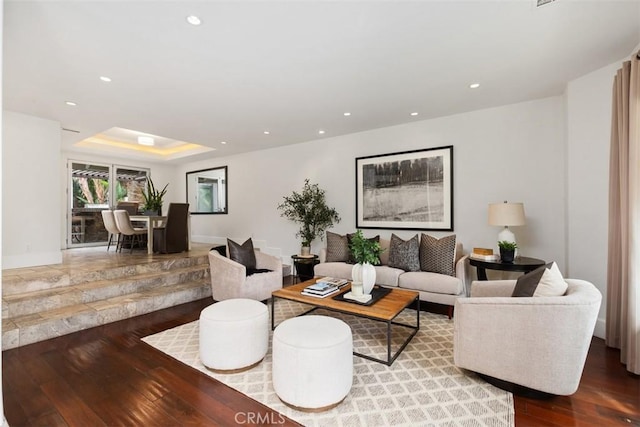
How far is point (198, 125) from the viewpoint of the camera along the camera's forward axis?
4.72 m

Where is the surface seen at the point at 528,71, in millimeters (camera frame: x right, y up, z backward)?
(2143, 1460, -2973)

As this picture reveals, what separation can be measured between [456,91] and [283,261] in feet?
14.6

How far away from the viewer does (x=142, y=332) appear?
10.5ft

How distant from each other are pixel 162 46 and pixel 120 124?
2.83 m

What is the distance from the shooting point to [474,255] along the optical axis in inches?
143

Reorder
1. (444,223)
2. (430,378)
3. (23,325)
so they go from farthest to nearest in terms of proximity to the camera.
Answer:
1. (444,223)
2. (23,325)
3. (430,378)

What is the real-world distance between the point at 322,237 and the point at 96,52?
4.17 m

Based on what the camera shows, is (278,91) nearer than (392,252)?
Yes

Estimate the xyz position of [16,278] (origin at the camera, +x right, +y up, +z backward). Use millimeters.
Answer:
(-3760, -805, -3582)

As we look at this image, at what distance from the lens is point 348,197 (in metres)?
5.36

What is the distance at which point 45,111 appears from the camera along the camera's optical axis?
4078 mm

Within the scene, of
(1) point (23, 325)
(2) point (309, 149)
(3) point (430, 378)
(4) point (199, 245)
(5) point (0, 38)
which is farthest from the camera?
(4) point (199, 245)

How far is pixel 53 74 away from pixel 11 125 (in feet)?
6.59

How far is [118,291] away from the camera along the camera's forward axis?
12.9 feet

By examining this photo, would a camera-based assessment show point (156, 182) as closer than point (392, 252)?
No

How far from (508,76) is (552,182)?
1526mm

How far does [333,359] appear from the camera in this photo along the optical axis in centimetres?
194

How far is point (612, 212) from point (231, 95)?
411cm

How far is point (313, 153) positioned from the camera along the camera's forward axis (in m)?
5.80

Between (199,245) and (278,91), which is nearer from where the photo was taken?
(278,91)

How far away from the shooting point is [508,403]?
1.99 meters

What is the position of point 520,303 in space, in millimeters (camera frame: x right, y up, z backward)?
(1396, -627, -2014)
